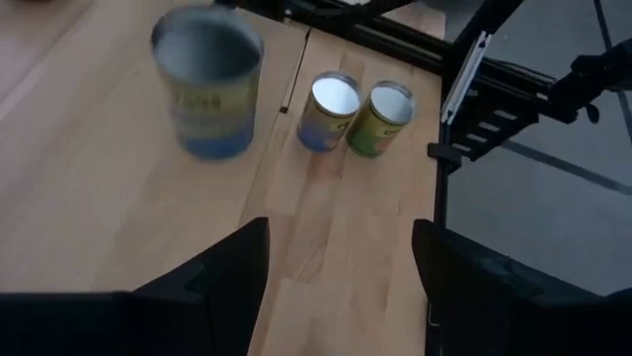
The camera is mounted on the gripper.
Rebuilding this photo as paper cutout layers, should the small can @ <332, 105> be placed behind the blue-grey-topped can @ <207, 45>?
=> yes
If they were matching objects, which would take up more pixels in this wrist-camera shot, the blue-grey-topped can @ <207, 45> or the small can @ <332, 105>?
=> the blue-grey-topped can
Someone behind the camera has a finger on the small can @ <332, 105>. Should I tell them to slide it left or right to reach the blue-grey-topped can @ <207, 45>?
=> left
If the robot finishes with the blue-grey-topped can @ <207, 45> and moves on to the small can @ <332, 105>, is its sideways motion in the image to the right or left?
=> right
